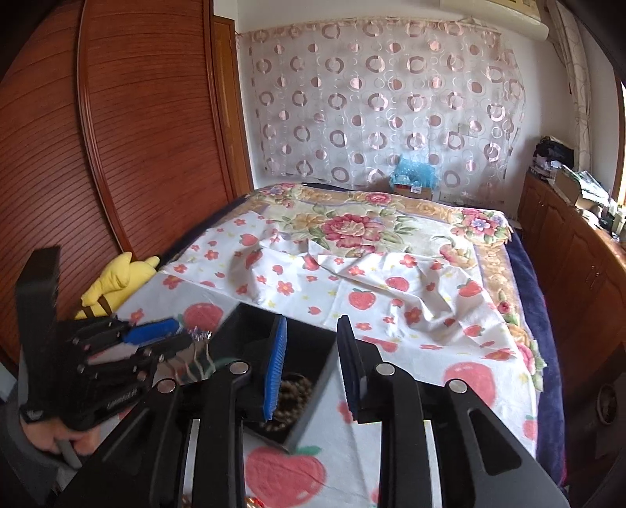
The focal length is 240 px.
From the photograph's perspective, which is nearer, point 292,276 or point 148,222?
point 292,276

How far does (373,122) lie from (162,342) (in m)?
1.942

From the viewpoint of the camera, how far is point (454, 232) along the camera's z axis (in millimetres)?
968

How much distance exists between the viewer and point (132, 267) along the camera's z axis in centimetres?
58.0

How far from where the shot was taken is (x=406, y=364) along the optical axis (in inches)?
9.96

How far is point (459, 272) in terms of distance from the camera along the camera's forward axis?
0.663m

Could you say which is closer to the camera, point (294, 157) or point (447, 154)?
point (447, 154)

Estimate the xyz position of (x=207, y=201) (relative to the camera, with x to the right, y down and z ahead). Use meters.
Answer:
(-0.545, -0.325, 1.153)

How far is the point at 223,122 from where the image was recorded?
1075mm

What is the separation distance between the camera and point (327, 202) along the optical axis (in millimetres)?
1259

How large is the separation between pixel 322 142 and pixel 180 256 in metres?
1.560

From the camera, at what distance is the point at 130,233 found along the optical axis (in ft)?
2.476

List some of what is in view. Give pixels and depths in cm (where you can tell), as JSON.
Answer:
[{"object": "necklace", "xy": [292, 399]}, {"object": "box", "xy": [301, 344], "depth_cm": 26.3}]

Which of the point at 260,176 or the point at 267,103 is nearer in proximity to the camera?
the point at 267,103

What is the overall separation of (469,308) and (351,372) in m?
0.623

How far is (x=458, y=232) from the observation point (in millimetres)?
964

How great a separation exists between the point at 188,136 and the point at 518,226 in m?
2.308

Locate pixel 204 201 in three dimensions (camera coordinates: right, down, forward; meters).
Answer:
(-0.555, -0.317, 1.126)
